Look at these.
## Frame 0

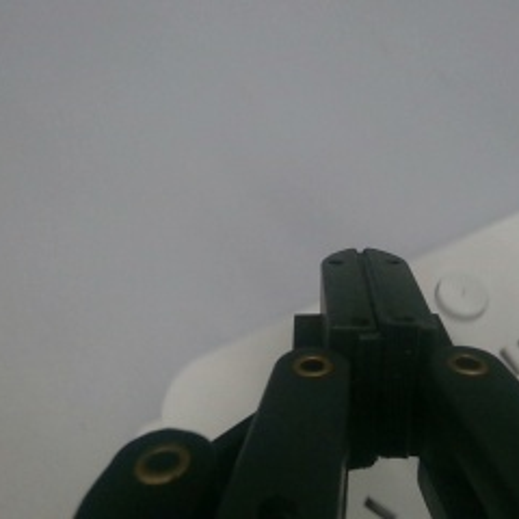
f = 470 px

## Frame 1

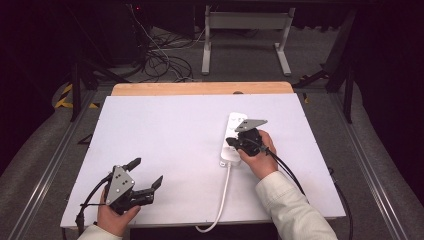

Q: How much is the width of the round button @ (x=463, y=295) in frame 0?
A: 14 mm.
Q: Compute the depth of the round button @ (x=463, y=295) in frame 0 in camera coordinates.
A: 128 mm.
